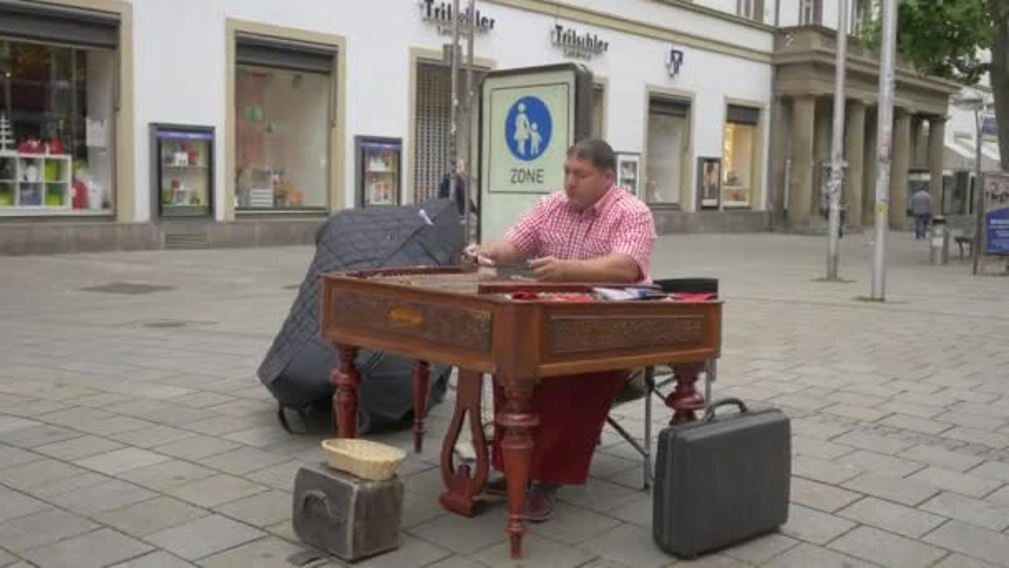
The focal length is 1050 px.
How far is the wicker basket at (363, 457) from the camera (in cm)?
355.5
